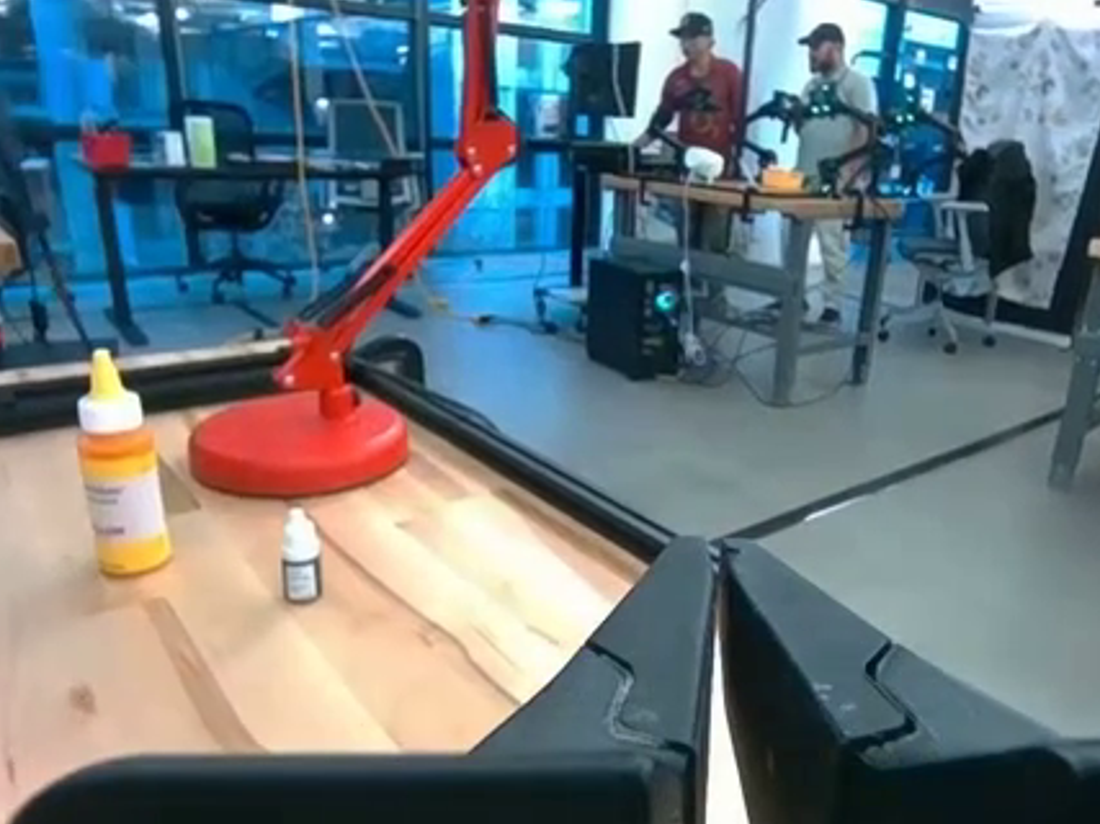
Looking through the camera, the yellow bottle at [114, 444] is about 42.6 centimetres away.
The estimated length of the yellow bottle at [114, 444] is 11.8 centimetres.
